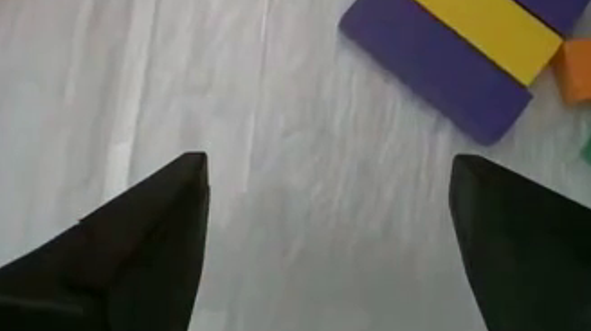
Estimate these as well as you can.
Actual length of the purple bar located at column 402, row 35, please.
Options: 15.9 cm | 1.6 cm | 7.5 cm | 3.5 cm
7.5 cm

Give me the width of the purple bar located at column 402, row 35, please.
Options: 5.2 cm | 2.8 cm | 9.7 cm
2.8 cm

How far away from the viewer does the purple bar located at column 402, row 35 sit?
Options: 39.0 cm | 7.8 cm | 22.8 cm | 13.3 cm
22.8 cm

